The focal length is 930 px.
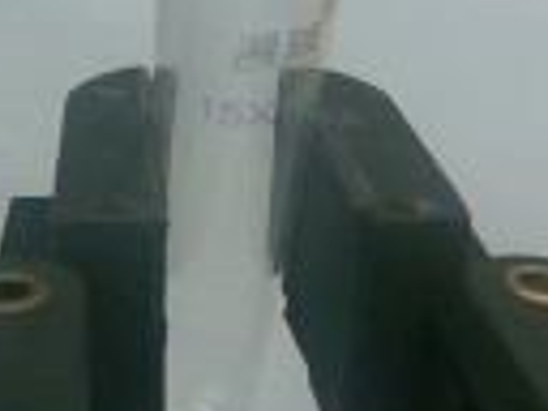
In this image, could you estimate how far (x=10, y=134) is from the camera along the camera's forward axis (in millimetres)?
284

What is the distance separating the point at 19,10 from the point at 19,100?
0.172ft

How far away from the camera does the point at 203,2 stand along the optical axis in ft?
0.247

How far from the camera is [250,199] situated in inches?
3.47

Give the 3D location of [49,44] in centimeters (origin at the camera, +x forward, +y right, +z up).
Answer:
(31.6, -7.9, 5.6)

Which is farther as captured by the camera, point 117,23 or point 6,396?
point 117,23

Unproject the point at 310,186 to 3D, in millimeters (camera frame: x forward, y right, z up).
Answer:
(90, 3, 2)

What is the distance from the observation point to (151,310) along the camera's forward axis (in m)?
0.079

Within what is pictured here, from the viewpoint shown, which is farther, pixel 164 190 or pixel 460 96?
pixel 460 96

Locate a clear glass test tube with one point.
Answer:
(259, 32)

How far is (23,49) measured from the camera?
0.315 metres

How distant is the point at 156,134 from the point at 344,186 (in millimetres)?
19

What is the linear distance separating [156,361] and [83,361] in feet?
0.051

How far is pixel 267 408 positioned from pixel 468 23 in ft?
0.513

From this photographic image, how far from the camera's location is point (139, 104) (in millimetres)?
95

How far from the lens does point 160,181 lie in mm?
83

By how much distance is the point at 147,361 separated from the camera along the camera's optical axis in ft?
0.261

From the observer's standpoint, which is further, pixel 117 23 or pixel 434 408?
pixel 117 23
